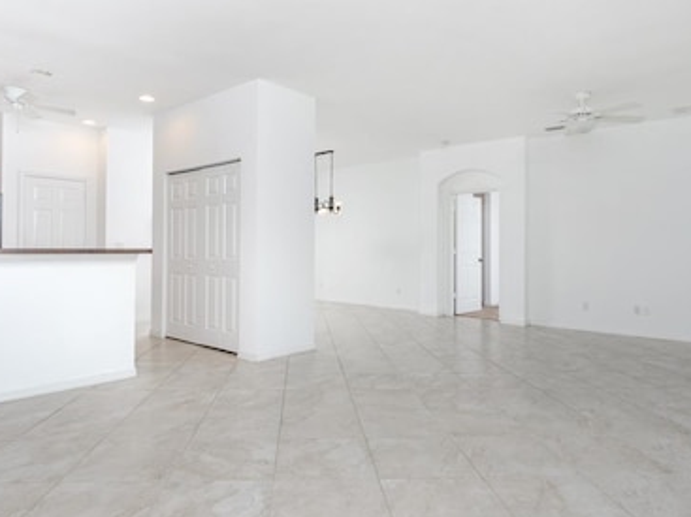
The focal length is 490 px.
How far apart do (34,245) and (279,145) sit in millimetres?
3724

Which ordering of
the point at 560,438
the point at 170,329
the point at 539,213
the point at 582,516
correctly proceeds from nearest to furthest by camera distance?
the point at 582,516, the point at 560,438, the point at 170,329, the point at 539,213

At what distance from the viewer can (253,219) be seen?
4.82 meters

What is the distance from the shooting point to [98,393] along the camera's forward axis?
361 centimetres

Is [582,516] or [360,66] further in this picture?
[360,66]

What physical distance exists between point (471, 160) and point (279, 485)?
6.69m

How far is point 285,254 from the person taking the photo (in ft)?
16.6

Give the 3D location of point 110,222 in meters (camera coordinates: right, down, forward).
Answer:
(-3.34, -0.50, 6.66)

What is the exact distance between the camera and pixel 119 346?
13.2 ft

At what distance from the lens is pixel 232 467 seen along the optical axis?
2440mm

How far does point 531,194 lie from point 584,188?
0.69 meters

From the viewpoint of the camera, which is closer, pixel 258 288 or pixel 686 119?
pixel 258 288

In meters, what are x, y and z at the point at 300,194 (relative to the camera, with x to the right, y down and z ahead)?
(-0.51, -0.68, 5.22)

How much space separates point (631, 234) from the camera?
22.4ft

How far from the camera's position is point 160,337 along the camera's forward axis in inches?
235

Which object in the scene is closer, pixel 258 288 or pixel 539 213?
pixel 258 288

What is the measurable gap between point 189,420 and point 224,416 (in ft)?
0.76

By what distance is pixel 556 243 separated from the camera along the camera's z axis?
743 centimetres

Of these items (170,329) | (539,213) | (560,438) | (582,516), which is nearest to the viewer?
(582,516)

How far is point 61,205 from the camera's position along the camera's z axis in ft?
21.1

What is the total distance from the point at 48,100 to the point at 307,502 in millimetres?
5423

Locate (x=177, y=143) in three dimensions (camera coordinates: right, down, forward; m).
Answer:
(-2.02, -1.37, 5.72)

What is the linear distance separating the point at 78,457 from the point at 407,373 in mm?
2816
